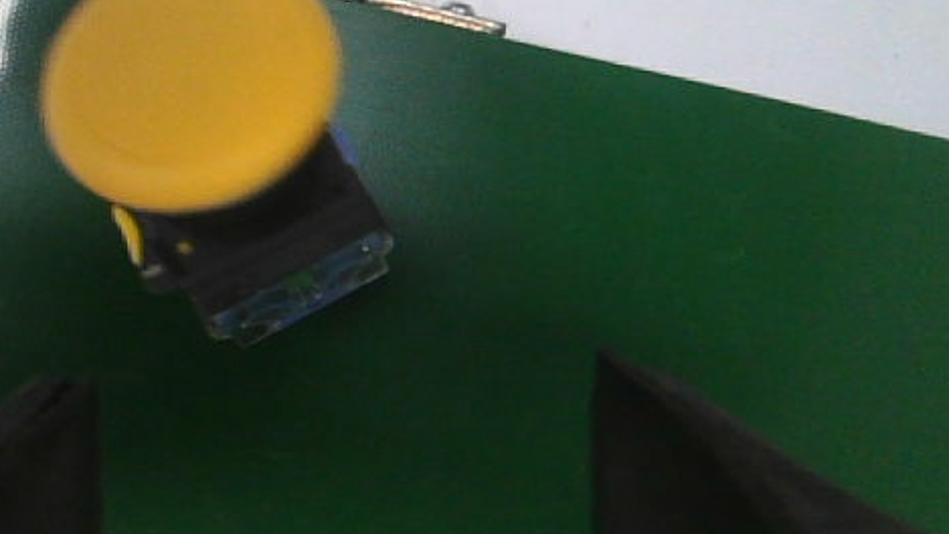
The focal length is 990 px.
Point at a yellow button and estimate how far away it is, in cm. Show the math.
Pixel: (191, 73)
Opposite edges: (43, 83), (336, 83)
Size in pixels = 336 − 43 = 293 px
True size ≈ 3.4 cm
Depth = focal length × true size ÷ size in pixels = 990 × 3.4 ÷ 293 = 11.5 cm
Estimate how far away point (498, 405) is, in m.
0.223
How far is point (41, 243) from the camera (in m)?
0.195
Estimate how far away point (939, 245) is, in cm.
23.8
